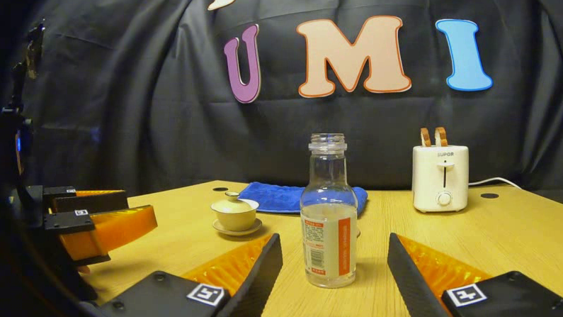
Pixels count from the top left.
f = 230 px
**Question:** What is the true 3D distance from the teacup seen at column 234, row 213 to pixel column 448, row 66?
**Answer:** 72.0 cm

**Question:** Let me know the depth of the white toaster seen at column 440, row 178.
**Answer:** 37.9 cm

**Question:** Which of pixel column 175, row 15 and the teacup seen at column 234, row 213 is the camera farther from?
**Answer:** pixel column 175, row 15

**Question:** Give me the range from the camera to pixel column 392, row 220.
**Answer:** 41.5 cm

**Question:** What is the distance between the camera and pixel column 274, row 110?
**Answer:** 76.5 cm

